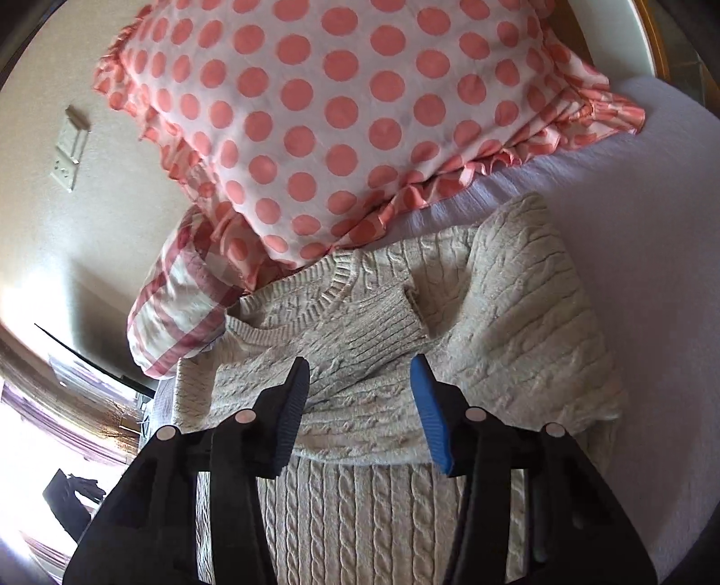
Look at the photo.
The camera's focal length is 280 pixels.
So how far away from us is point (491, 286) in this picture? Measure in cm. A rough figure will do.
Close to 14 cm.
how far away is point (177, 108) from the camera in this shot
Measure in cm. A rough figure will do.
That's 18 cm.
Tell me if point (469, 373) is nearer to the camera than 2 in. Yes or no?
No.
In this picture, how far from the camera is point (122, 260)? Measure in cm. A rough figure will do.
That's 47 cm.
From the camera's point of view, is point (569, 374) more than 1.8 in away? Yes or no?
Yes.
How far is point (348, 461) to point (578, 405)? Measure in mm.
Estimated: 134 mm.
